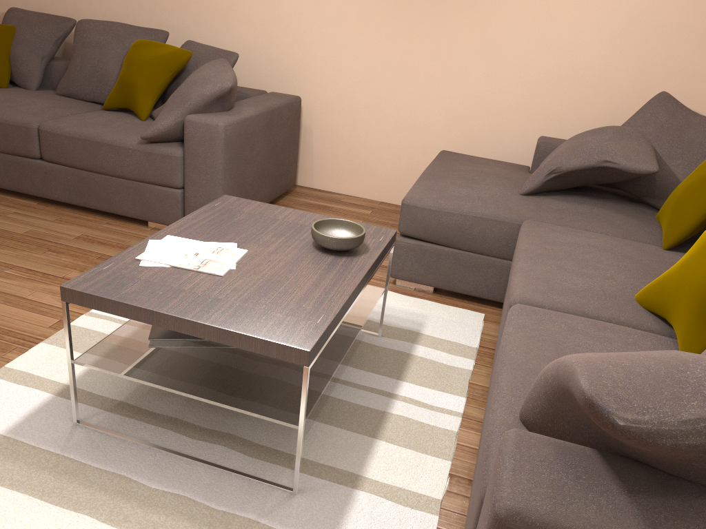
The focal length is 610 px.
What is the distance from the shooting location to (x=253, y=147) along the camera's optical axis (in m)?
3.90

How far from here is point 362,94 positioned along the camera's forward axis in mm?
4624

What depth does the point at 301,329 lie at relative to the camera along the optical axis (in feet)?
6.12

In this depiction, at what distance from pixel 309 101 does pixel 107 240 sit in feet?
6.36

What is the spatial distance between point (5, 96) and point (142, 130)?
122cm

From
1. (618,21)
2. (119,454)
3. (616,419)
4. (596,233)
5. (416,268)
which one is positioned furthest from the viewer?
(618,21)

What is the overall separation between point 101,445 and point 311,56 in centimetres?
340

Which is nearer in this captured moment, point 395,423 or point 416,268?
point 395,423

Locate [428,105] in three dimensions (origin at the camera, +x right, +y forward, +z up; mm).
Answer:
(557, 4511, 1178)

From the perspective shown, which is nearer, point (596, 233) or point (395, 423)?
point (395, 423)

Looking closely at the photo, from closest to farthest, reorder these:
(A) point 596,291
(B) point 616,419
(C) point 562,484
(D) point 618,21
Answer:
1. (B) point 616,419
2. (C) point 562,484
3. (A) point 596,291
4. (D) point 618,21

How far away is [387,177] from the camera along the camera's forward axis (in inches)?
189

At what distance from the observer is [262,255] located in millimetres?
2337

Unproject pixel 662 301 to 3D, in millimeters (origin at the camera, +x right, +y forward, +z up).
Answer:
(1082, 2140, -129)

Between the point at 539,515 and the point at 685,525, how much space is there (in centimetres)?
25

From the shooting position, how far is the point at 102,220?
3.93 meters

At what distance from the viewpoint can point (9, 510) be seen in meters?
1.82

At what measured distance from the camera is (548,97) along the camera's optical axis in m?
4.26

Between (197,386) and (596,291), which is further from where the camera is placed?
(596,291)

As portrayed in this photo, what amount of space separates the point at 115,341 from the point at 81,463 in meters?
0.43

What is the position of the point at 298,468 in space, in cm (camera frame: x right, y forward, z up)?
(-17, 194, -65)

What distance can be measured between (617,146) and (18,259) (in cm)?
324

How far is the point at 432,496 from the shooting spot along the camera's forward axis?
2.05 m
